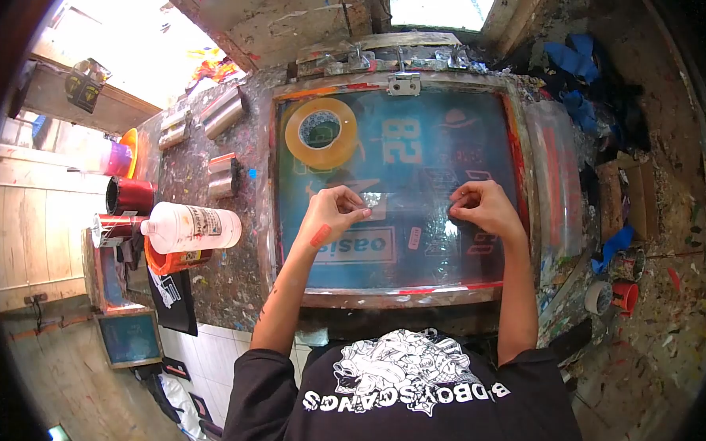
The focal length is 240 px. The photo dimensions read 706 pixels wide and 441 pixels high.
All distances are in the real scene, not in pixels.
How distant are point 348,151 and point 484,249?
1.047 feet

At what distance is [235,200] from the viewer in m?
0.501

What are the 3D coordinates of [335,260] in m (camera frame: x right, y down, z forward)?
(-0.034, 0.077, 0.465)

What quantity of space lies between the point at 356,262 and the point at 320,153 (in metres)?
0.213

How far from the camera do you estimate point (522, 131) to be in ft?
1.247

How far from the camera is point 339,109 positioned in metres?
0.417

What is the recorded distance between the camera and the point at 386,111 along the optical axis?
0.452m

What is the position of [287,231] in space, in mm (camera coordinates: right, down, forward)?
(-131, 21, 478)

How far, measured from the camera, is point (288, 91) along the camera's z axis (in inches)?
17.61

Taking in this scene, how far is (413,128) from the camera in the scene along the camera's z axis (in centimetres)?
44.8

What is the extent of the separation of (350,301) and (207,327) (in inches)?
50.42

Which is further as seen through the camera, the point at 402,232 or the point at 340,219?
the point at 402,232

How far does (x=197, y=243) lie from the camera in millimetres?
360

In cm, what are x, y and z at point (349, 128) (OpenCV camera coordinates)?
(-0.7, -16.6, 42.0)

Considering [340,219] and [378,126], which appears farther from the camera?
[378,126]

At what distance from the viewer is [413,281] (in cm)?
44.2

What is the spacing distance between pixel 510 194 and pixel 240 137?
606 millimetres

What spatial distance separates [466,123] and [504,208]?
0.208m

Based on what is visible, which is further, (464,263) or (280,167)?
(280,167)

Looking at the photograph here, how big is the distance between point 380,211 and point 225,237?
311 mm

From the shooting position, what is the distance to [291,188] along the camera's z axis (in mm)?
479
